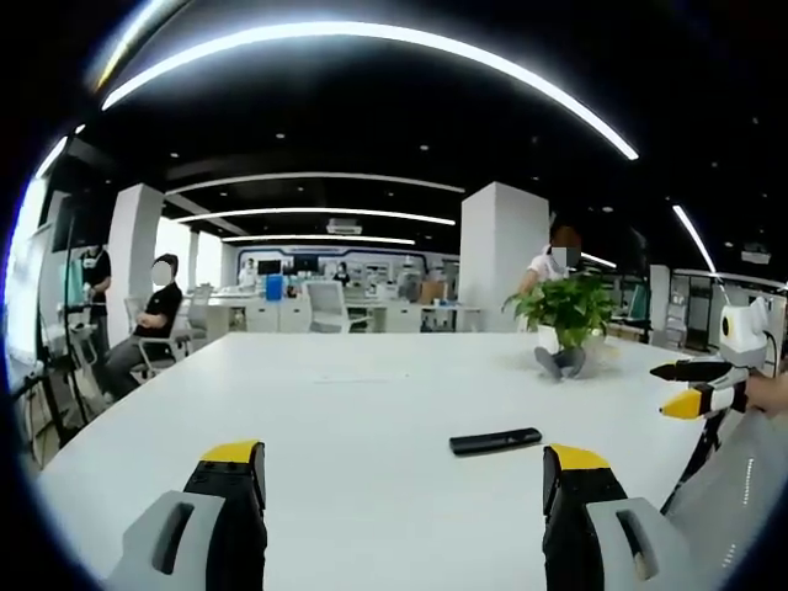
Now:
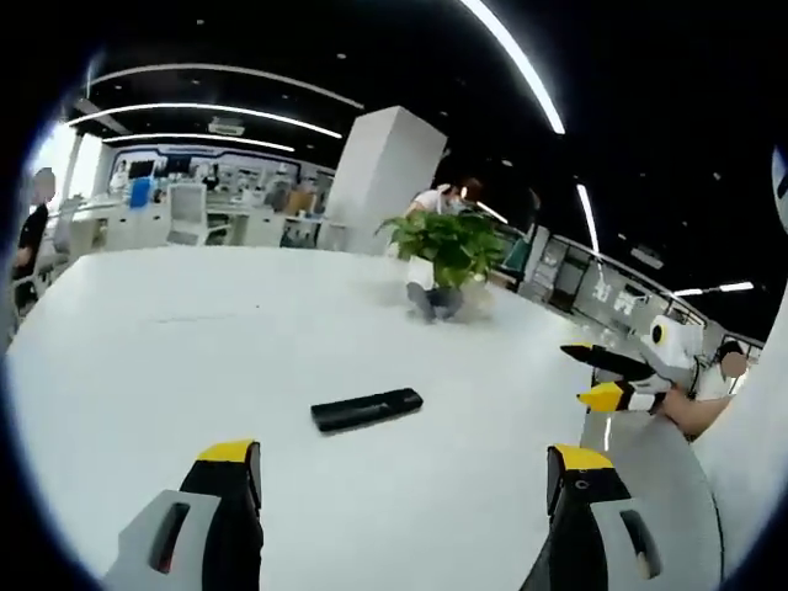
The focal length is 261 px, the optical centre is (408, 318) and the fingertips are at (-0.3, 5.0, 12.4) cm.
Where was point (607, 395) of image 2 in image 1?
[687, 401]
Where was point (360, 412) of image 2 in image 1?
[489, 443]
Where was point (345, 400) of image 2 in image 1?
[478, 435]
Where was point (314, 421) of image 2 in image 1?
[451, 448]
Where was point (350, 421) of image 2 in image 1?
[481, 449]
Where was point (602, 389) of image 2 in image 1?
[681, 396]
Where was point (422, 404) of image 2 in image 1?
[542, 439]
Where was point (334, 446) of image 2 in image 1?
[466, 467]
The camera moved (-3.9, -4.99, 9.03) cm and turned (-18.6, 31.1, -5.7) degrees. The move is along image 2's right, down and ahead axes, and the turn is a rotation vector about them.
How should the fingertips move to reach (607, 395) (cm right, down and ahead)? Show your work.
In image 1: (687, 401)
Lens distortion: too large to triangulate
Depth by eye: about 23.2 cm
Right of the camera: about 23.7 cm
Down from the camera: about 9.2 cm
From the fingertips = (right, down, depth) - fingertips = (23.7, 9.2, 23.2) - (-0.3, 5.0, 12.4) = (24.0, 4.2, 10.8) cm
Is that point where the fingertips would close? no
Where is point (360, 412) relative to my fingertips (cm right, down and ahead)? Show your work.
In image 1: (489, 443)
Lens distortion: too large to triangulate
Depth by eye: about 29.5 cm
Right of the camera: about -5.8 cm
Down from the camera: about 11.3 cm
From the fingertips = (right, down, depth) - fingertips = (-5.8, 11.3, 29.5) - (-0.3, 5.0, 12.4) = (-5.5, 6.3, 17.1) cm
Is that point where the fingertips would close? no
